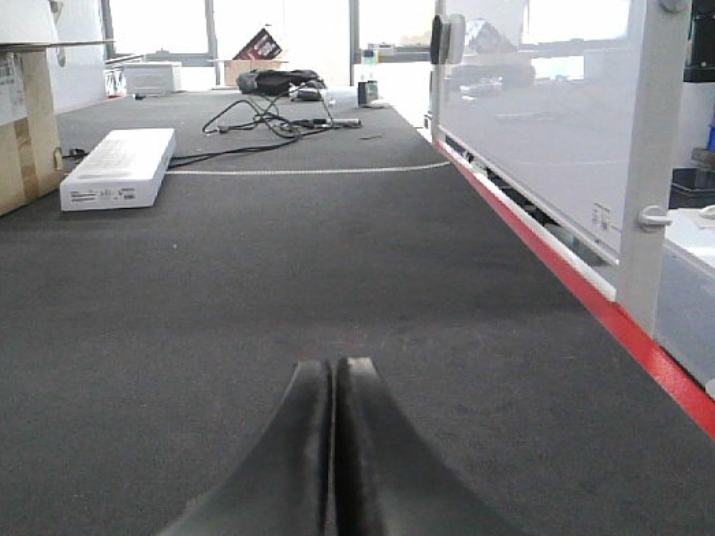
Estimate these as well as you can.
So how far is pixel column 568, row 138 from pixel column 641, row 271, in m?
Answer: Approximately 0.254 meters.
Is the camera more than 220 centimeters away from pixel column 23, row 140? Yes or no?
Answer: No.
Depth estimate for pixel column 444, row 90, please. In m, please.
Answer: Approximately 1.716 meters.
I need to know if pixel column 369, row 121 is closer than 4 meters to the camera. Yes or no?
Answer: Yes.
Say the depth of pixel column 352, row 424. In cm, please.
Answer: Approximately 10.1 centimeters.
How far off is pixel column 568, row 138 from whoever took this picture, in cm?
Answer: Approximately 86.6 centimeters.
